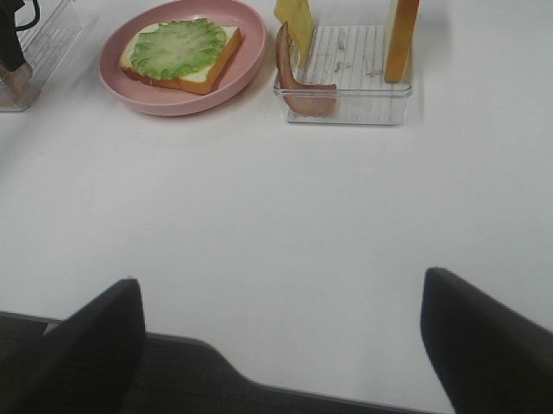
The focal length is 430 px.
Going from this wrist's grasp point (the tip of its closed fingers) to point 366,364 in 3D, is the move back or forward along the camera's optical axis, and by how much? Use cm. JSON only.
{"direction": "forward", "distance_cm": 19.1}

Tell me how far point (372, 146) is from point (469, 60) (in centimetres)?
16.1

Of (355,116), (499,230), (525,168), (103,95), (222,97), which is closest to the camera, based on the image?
(499,230)

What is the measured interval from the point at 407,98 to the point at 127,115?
30.9cm

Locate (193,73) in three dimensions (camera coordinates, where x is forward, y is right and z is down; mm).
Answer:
(483, -92, -131)

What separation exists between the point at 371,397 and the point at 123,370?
240mm

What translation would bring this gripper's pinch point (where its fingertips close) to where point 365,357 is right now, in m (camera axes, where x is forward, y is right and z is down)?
(0.193, 0.064, 0.089)

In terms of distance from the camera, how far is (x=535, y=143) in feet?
1.319

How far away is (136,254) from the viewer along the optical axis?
0.389 meters

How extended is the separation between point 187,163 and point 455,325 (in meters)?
0.375

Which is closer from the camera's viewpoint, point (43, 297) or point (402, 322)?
point (402, 322)

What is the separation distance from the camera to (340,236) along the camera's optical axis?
37.3cm

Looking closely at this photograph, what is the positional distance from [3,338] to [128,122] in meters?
0.248

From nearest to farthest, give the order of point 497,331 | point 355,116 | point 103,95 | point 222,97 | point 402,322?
point 497,331
point 402,322
point 355,116
point 222,97
point 103,95

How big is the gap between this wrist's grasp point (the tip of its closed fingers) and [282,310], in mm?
230

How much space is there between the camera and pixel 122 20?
623 millimetres

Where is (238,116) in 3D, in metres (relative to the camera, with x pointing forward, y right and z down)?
(0.476, -0.043, -0.082)

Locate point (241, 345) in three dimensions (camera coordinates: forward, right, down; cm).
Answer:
(33.0, -2.7, 11.7)

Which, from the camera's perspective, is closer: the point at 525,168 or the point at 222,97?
the point at 525,168

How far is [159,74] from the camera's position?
0.491 metres

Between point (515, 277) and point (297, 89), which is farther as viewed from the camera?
point (297, 89)

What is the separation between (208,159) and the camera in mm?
445

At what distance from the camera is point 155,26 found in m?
0.557

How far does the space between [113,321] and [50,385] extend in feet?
0.085

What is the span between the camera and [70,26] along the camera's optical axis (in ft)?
2.058

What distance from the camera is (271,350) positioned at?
1.067 ft

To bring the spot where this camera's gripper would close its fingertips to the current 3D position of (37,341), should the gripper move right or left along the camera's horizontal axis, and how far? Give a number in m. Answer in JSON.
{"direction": "left", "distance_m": 0.047}
